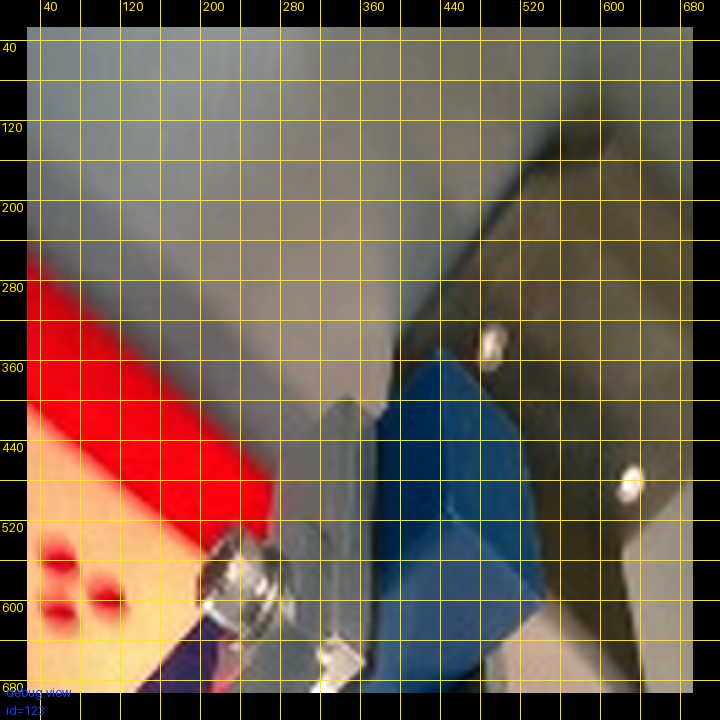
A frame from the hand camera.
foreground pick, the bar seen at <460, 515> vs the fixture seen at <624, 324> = the bar
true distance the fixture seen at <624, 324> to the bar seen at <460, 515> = 19.8cm
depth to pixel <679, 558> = 36.1cm
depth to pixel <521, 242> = 29.2cm
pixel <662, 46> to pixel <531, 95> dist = 4.3cm
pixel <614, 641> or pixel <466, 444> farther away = pixel <614, 641>
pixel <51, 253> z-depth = 31.6cm
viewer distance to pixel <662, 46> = 26.6cm
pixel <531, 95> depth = 27.7cm
